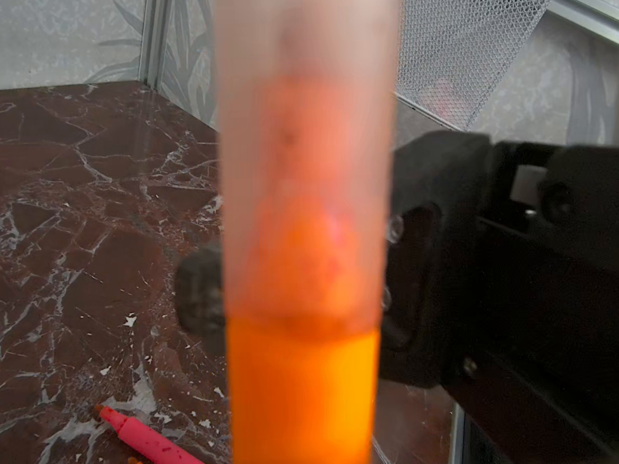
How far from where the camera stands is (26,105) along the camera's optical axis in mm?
508

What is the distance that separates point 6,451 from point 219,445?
0.437ft

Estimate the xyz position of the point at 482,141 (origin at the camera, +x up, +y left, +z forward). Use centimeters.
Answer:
(2.2, -4.5, 9.9)

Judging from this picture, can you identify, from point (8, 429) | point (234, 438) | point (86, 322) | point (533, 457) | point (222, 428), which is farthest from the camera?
point (86, 322)

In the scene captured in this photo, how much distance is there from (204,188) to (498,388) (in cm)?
49.1

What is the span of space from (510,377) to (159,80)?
86.0cm

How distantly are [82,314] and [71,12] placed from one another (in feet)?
1.727

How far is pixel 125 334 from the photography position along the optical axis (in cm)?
30.5

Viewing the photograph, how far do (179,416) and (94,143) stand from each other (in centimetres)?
39.2

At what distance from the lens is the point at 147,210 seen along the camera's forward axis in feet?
1.452

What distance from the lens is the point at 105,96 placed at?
62.2 cm

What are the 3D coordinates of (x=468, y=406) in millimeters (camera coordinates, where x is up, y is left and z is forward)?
(-46, -44, 100)

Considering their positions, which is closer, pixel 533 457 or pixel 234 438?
pixel 234 438

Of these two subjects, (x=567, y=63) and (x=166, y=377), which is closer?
(x=166, y=377)

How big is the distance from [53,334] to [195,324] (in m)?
0.274

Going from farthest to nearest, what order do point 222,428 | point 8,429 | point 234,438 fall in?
point 222,428 → point 8,429 → point 234,438

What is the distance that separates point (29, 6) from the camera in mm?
543

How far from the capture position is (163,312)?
0.337m

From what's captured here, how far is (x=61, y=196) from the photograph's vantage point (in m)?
0.403

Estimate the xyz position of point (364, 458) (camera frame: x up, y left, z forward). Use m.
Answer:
(-0.028, -0.007, 0.047)

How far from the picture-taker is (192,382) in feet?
0.969

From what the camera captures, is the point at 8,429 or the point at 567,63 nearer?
the point at 8,429

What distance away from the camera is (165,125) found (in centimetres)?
62.8
